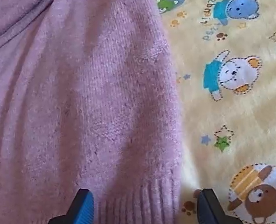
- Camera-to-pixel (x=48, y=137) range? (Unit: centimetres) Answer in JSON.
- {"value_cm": 18.1}
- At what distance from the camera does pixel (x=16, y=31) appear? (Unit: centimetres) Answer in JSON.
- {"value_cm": 34.1}
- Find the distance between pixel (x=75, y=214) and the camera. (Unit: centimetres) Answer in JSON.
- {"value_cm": 9.5}
